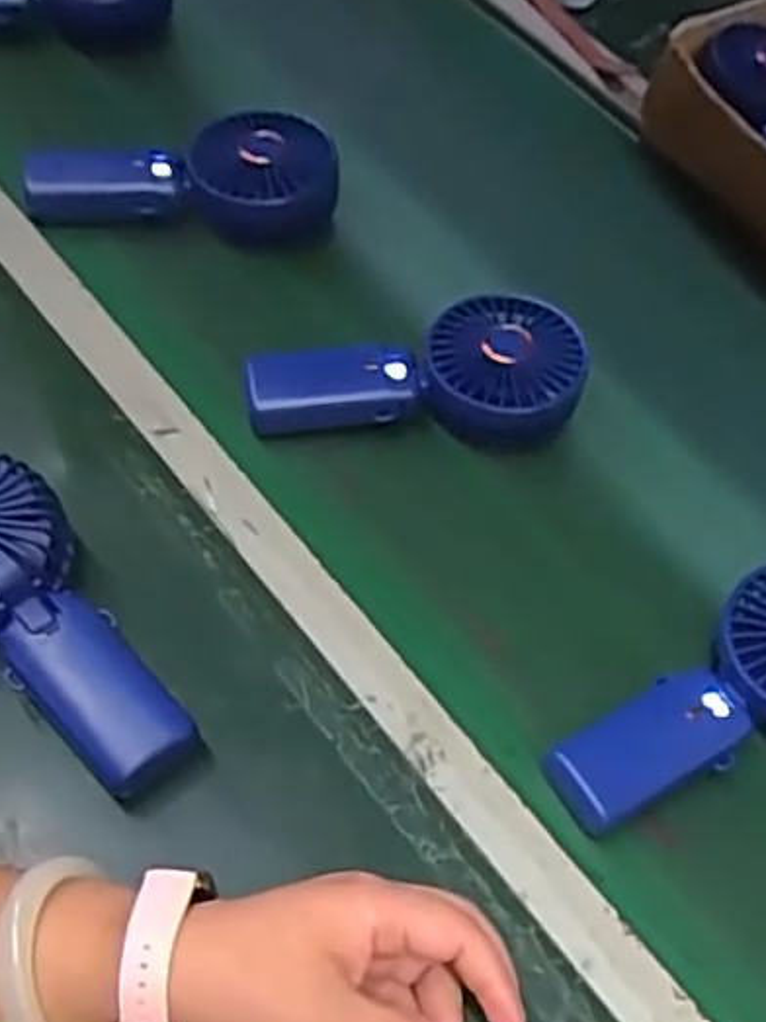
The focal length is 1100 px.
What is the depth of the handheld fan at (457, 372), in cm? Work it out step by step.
Edge pixels: (247, 359), (586, 377)
Physical size ≈ 18.2 cm
Size in the image = √((586 - 247)² + (377 - 359)²) = 339 px
Distance from the camera = focal length × physical size / size in the image = 1100 × 18.2 / 339 = 59.1 cm
